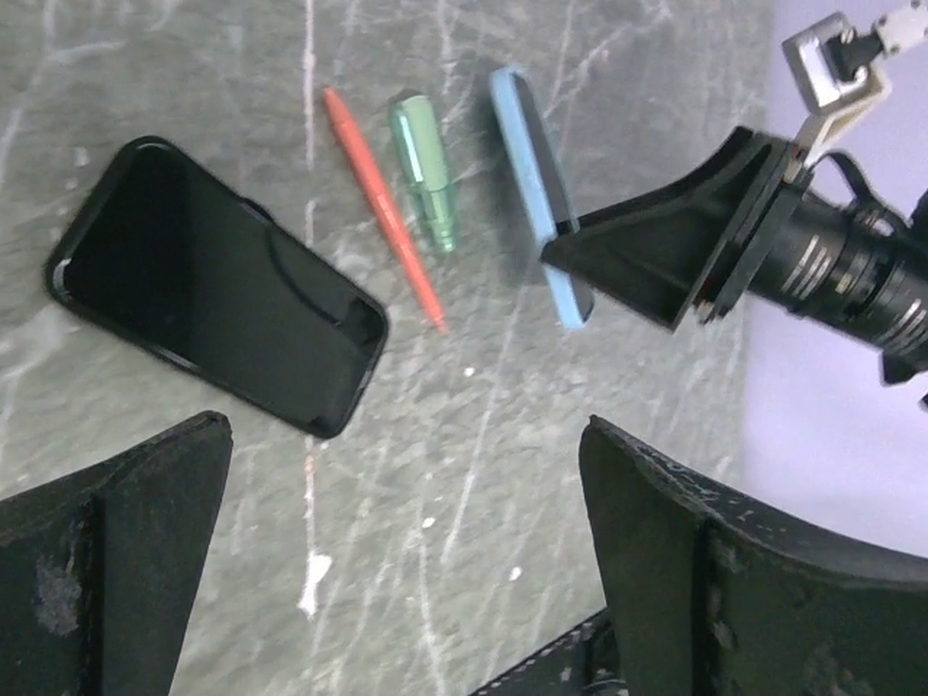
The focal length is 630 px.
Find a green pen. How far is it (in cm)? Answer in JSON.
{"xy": [413, 122], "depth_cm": 32.5}
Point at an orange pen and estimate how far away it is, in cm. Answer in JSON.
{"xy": [358, 152], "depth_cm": 30.8}
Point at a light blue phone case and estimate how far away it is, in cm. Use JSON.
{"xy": [543, 224], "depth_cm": 35.4}
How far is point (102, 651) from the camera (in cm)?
9.2
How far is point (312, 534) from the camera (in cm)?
32.2
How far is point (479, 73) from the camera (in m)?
0.37
